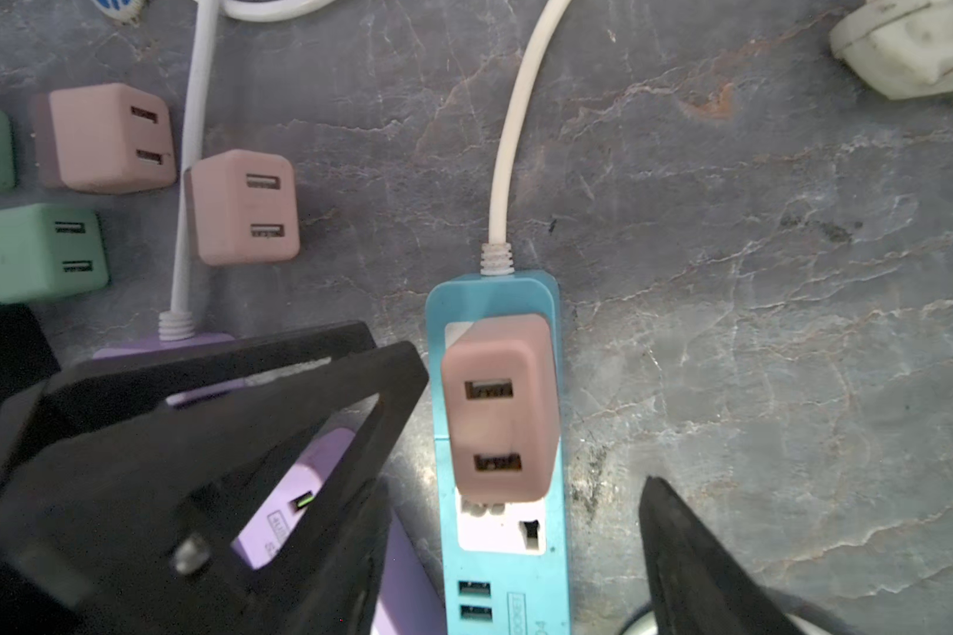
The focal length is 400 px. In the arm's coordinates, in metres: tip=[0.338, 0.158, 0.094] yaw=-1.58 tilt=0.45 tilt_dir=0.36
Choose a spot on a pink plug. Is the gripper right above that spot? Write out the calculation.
Pink plug: at (499, 406)
Spot straight below the gripper: (513, 484)
Gap right in the picture ≈ -0.003 m
Gap up in the picture ≈ 0.019 m
Picture right, in the arm's axes = (cos(yaw), sin(yaw)) = (cos(-1.58), sin(-1.58)) = (-0.009, -1.000)
Picture up, in the arm's axes = (-sin(yaw), cos(yaw)) = (1.000, -0.009)
Move = gap right × picture right + gap up × picture up = -0.003 × (-0.009, -1.000) + 0.019 × (1.000, -0.009) = (0.019, 0.003) m
Target = tip + move = (0.338, 0.158) + (0.019, 0.003) = (0.357, 0.161) m
Distance to move = √(0.019² + 0.003²) = 0.019 m
Lined up (within 0.02 m)? 0.019 < 0.02, so yes
